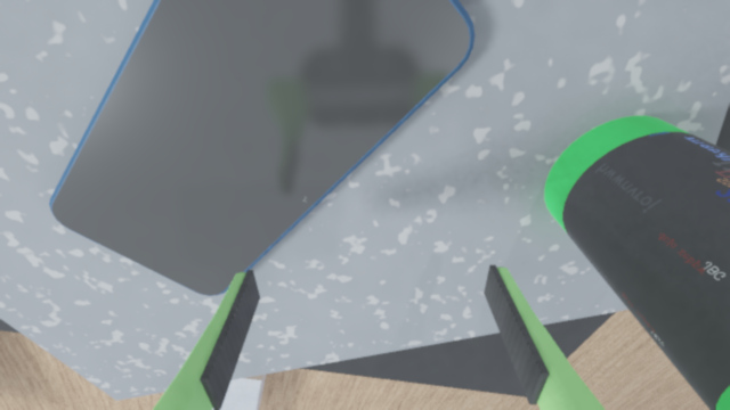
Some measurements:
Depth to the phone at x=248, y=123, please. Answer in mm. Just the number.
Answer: 112
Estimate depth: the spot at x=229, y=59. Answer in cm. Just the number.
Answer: 10.1
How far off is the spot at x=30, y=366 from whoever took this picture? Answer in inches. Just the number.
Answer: 63.3
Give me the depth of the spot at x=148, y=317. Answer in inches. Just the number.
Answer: 7.1
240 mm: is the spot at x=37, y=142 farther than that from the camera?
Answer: Nope.
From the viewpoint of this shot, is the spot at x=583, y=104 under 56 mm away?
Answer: Nope.
